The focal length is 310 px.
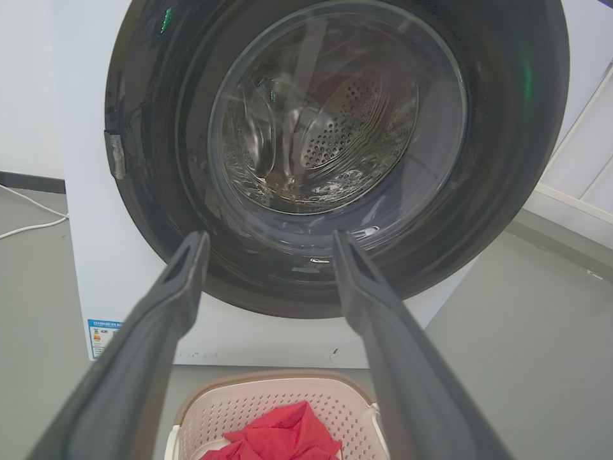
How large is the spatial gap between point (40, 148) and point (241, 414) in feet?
3.139

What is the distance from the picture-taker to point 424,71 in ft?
1.171

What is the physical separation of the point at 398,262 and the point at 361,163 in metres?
0.155

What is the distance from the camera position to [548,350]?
3.126ft

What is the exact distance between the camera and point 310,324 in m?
0.569

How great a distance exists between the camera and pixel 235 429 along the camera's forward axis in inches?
20.23

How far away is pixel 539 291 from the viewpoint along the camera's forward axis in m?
1.214

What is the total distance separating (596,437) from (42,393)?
1.165 meters

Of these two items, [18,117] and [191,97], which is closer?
[191,97]

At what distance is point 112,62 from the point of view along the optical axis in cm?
26.3

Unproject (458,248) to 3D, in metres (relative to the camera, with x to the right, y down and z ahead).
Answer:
(0.212, 0.025, 0.458)

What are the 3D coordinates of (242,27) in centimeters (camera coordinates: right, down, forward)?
(-6.0, -19.2, 28.3)

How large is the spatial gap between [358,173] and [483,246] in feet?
0.654

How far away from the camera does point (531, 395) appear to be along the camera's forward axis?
2.614 feet

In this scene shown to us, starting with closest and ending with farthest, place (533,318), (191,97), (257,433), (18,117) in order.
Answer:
(191,97)
(257,433)
(18,117)
(533,318)

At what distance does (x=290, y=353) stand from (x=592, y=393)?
33.09 inches

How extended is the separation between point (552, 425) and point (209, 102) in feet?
3.207

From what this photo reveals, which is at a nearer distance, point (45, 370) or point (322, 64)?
point (322, 64)

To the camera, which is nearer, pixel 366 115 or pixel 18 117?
pixel 366 115

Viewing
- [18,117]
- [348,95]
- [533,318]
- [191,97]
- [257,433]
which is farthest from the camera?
[533,318]

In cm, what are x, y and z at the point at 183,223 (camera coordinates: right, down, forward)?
(-15.1, -0.7, 37.2)

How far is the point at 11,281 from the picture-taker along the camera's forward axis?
64.2 cm

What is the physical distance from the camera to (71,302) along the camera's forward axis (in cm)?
64.3
